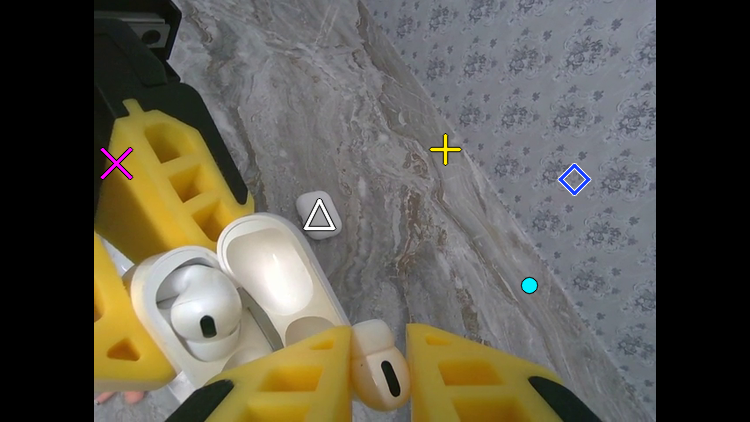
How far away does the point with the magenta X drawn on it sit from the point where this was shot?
8.9 centimeters
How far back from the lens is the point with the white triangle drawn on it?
40.2 centimeters
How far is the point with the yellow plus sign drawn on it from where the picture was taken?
60.9 centimeters
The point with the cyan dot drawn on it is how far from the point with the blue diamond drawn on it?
17.9 centimeters
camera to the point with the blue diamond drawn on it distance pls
53.1 centimeters
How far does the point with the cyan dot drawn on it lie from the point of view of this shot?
53.9 centimeters
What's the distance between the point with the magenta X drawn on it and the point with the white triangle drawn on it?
31.4 centimeters
